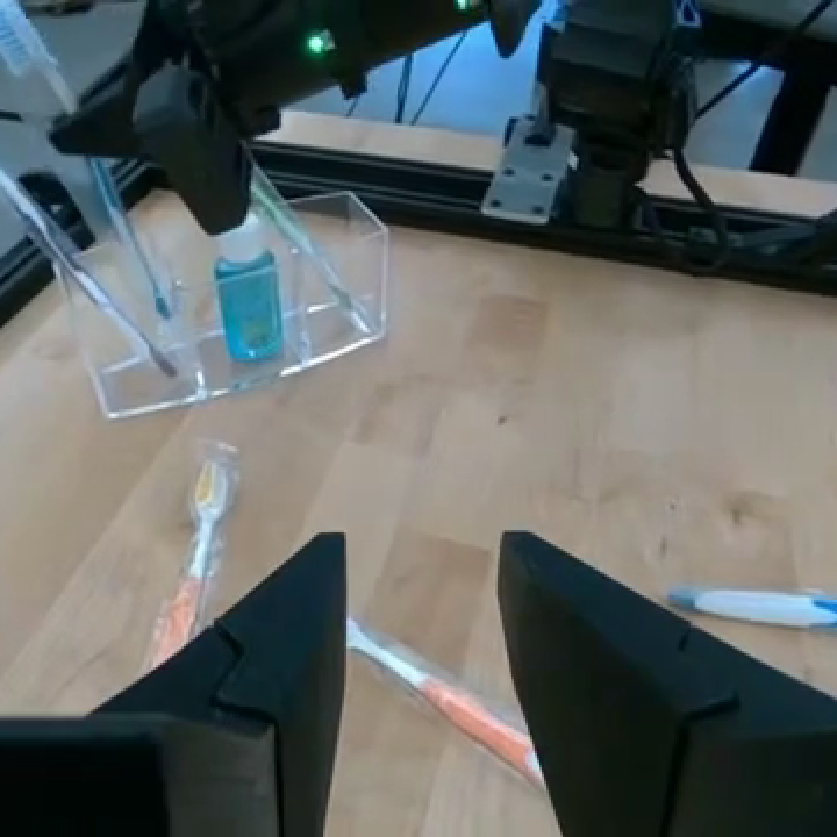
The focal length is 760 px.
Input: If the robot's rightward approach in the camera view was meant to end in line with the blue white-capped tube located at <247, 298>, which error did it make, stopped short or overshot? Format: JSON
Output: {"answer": "overshot"}
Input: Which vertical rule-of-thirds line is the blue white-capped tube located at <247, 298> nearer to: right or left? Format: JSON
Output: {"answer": "left"}
